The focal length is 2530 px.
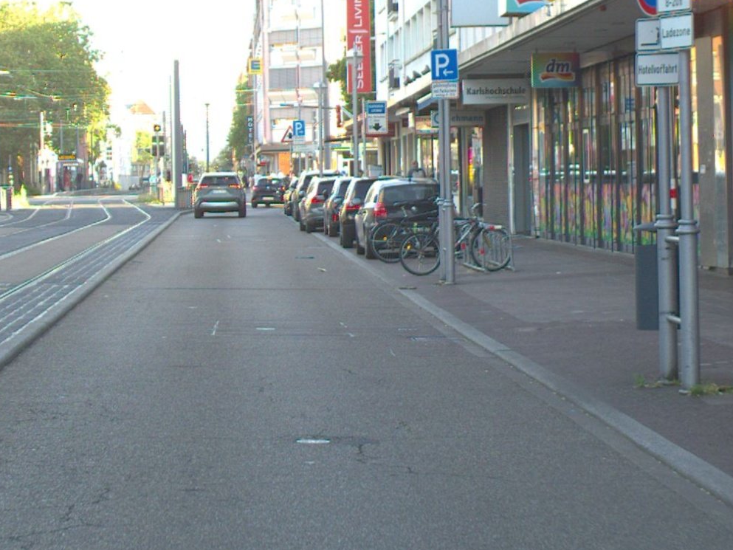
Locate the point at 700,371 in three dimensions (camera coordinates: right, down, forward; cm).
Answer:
(231, 66, 1758)

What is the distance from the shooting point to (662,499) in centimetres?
1197

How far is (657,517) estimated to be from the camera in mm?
11478

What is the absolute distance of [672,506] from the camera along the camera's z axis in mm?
11727

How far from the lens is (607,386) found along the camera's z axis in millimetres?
17753

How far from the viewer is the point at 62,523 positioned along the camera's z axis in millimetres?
10931

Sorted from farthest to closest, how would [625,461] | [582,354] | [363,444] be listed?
1. [582,354]
2. [363,444]
3. [625,461]

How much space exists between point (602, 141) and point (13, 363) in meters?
27.6

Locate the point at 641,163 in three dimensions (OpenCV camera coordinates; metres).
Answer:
(4.47, -1.81, 41.42)

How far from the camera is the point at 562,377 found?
18.7m

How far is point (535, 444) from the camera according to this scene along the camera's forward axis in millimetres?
14274

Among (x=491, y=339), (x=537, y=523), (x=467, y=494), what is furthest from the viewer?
(x=491, y=339)

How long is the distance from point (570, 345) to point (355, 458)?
8896mm

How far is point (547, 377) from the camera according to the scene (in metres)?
19.3

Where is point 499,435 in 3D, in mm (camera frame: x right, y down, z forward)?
(768, 923, 14689)

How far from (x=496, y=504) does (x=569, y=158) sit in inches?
1533

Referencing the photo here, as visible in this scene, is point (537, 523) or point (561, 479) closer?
point (537, 523)

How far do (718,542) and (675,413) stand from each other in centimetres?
524

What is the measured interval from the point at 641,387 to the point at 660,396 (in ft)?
2.42

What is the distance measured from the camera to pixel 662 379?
17568mm

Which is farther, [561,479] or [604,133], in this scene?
[604,133]

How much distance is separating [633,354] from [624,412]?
4.53 m

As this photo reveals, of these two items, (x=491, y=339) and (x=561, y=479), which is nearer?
(x=561, y=479)
